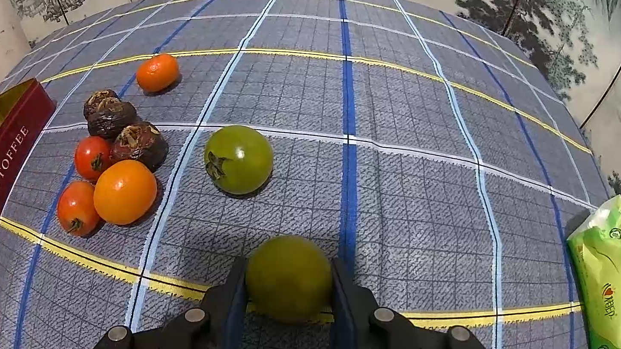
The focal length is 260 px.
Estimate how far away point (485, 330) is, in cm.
10.4
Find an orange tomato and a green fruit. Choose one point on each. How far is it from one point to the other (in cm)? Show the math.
Orange tomato: pixel (126, 189), depth ≈ 11.8 cm
Green fruit: pixel (238, 156), depth ≈ 12.4 cm
Offset across the image ≈ 6.2 cm
Depth offset = 12.4 - 11.8 = 0.6 cm
Straight-line distance = sqrt(offset across the image^2 + depth offset^2) = sqrt(6.2^2 + 0.6^2) = 6.2 cm
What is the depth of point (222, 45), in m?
0.24
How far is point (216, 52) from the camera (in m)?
0.23
